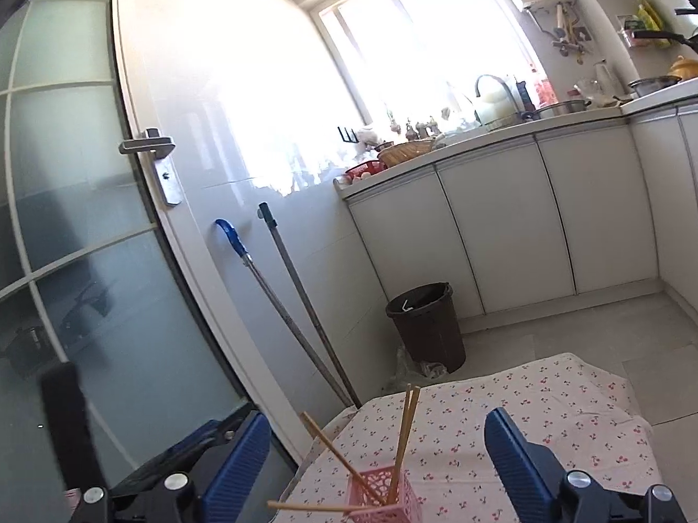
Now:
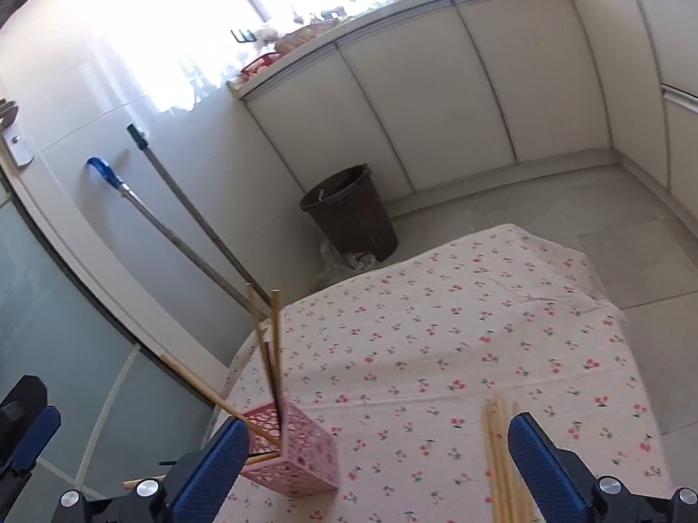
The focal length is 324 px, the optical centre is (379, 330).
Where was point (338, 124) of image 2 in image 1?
[428, 242]
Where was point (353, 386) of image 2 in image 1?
[439, 468]
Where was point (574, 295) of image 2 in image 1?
[613, 410]
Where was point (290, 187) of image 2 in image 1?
[376, 292]
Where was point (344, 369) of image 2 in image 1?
[431, 455]
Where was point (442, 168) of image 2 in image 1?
[512, 294]
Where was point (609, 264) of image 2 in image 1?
[646, 387]
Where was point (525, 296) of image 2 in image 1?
[578, 410]
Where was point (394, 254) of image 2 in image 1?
[462, 367]
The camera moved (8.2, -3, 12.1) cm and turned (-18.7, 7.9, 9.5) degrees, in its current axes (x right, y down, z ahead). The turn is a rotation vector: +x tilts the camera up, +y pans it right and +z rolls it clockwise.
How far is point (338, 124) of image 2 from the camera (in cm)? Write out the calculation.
Match in image 1: (428, 242)
Lens distortion: too large to triangulate
Depth by eye ≈ 96.2 cm
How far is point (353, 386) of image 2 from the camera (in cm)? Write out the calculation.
Match in image 1: (439, 468)
Lens distortion: too large to triangulate
Depth by eye ≈ 41.8 cm
